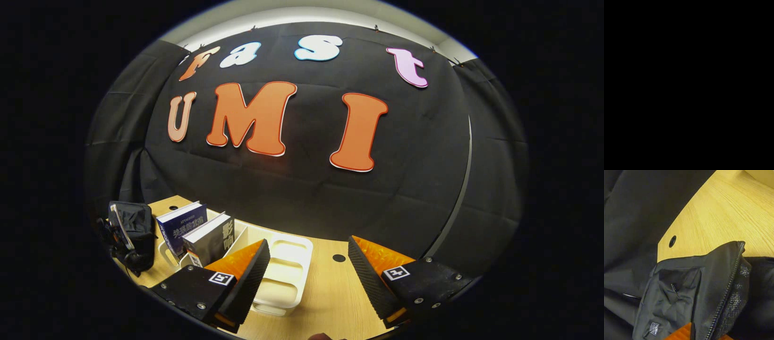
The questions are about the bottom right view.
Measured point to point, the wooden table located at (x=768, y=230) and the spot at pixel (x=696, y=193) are 47 cm apart.
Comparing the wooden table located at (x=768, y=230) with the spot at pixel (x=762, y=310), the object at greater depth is the wooden table located at (x=768, y=230).
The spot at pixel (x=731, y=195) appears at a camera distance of 39 cm.
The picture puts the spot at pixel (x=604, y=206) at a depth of 55 cm.
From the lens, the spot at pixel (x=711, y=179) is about 55 cm away.
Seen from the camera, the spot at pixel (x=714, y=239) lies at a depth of 39 cm.
